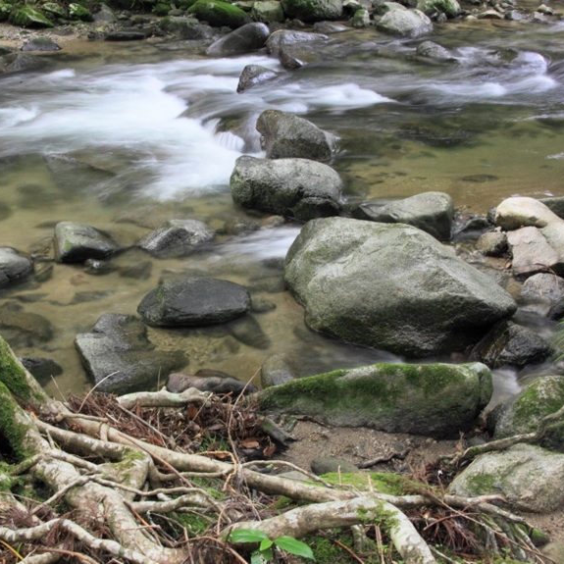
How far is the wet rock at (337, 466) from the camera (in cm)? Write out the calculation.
Endpoints: (311, 470), (356, 466)
True size ~ 28.2 cm
Apparent size = sqrt((356 - 311)**2 + (470 - 466)**2) = 45 px
Focal length ~ 720 px
Depth = focal length * true size / apparent size = 720 * 28.2 / 45 = 451.2 cm
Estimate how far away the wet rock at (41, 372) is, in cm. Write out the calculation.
Endpoints: (24, 356), (48, 382)
True size ~ 29.2 cm
Apparent size = sqrt((48 - 24)**2 + (382 - 356)**2) = 35 px
Depth = focal length * true size / apparent size = 720 * 29.2 / 35 = 600.7 cm
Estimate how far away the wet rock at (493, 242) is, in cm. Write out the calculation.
Endpoints: (475, 245), (508, 245)
True size ~ 34.6 cm
Apparent size = 508 - 475 = 33 px
Depth = focal length * true size / apparent size = 720 * 34.6 / 33 = 754.9 cm
